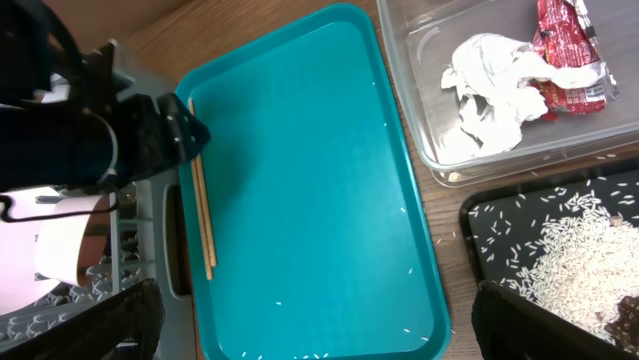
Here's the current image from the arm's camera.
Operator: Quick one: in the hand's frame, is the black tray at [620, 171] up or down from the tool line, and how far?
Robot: Down: 3.9 centimeters
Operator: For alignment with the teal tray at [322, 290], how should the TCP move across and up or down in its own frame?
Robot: Right: 0.6 centimeters; down: 19.8 centimeters
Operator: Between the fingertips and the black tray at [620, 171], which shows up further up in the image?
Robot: The black tray at [620, 171]
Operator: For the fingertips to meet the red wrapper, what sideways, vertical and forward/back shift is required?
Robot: Right: 21.3 centimeters; up: 6.4 centimeters; forward: 23.2 centimeters
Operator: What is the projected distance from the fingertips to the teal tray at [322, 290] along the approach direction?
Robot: 21.2 centimeters
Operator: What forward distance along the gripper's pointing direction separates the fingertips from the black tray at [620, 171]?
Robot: 18.6 centimeters
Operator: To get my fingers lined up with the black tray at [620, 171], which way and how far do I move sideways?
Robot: Right: 26.2 centimeters
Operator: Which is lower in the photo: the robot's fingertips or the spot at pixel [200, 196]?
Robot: The robot's fingertips
